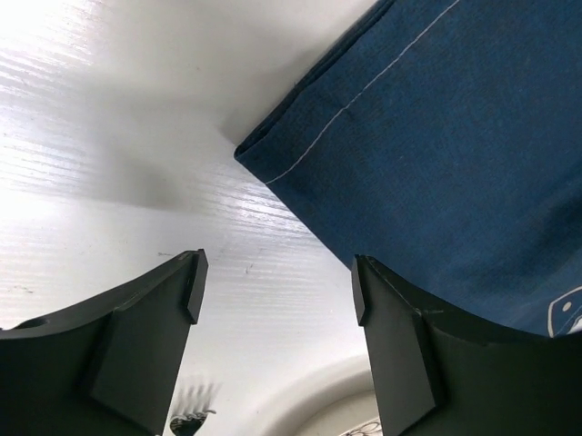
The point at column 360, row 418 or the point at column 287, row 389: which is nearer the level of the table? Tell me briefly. It's the point at column 287, row 389.
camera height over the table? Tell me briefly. The camera is at 14.1 centimeters.
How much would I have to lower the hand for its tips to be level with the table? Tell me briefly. I'd estimate 3.5 centimeters.
